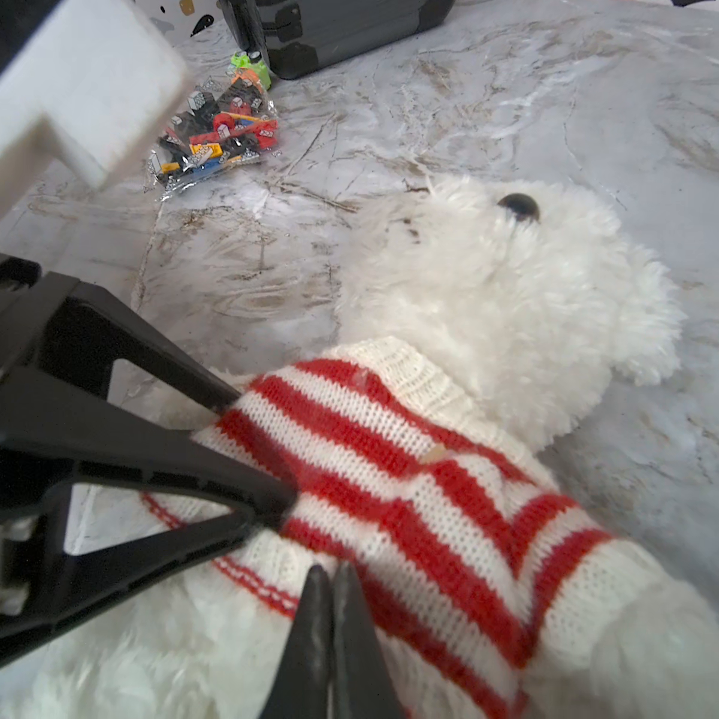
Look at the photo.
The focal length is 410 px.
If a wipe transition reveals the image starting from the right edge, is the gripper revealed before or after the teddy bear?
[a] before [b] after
b
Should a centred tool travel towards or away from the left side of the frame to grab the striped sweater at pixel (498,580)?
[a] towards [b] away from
b
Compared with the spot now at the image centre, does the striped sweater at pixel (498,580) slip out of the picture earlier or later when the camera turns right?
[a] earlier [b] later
b
